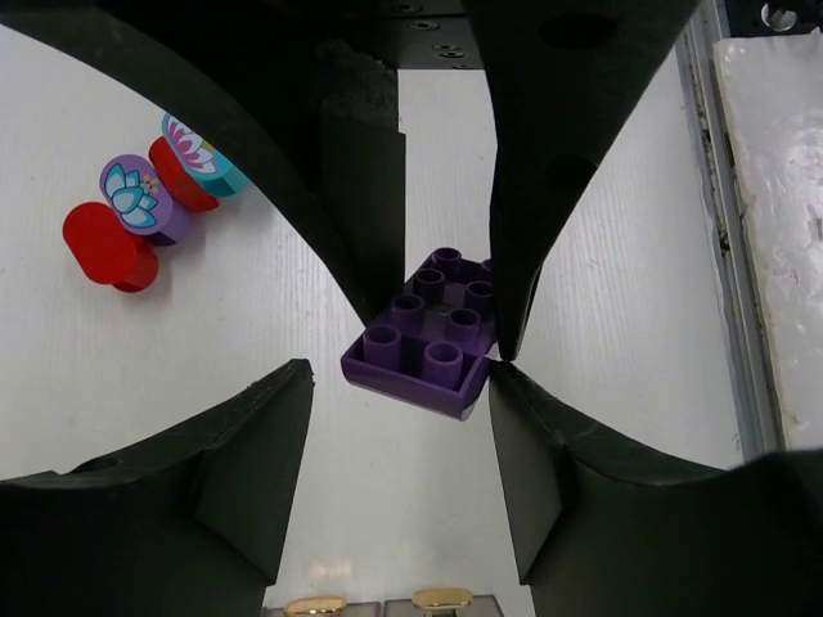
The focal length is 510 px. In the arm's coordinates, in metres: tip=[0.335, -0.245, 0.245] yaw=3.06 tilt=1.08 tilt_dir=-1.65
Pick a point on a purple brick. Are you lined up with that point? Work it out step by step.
Purple brick: at (421, 352)
Where the gripper would land if lowered vertically: (395, 370)
Error right in the image ~ 0.008 m
Error up in the image ~ 0.003 m
Image right, in the arm's axes = (cos(yaw), sin(yaw)) = (cos(3.06), sin(3.06)) = (-0.997, 0.082)
Image up, in the arm's axes = (-sin(yaw), cos(yaw)) = (-0.082, -0.997)
Move = error right * image right + error up * image up = 0.008 * (-0.997, 0.082) + 0.003 * (-0.082, -0.997) = (-0.008, -0.002) m
Goal = tip + move = (0.335, -0.245) + (-0.008, -0.002) = (0.327, -0.247) m
Distance to move = sqrt((-0.008)**2 + (-0.002)**2) = 0.008 m
Lined up (within 0.02 m)? 0.008 < 0.02, so yes
